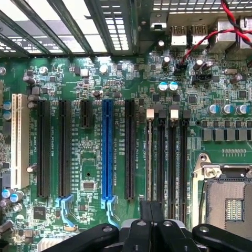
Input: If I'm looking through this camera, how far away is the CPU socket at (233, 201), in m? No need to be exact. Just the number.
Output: 0.18
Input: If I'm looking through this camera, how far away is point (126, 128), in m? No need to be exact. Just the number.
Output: 0.19
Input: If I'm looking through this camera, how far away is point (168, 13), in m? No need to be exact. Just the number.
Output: 0.16
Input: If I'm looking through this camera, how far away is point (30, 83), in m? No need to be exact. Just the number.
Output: 0.20
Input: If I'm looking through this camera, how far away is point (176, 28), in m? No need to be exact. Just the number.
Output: 0.18
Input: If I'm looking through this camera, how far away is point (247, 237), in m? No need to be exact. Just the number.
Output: 0.18
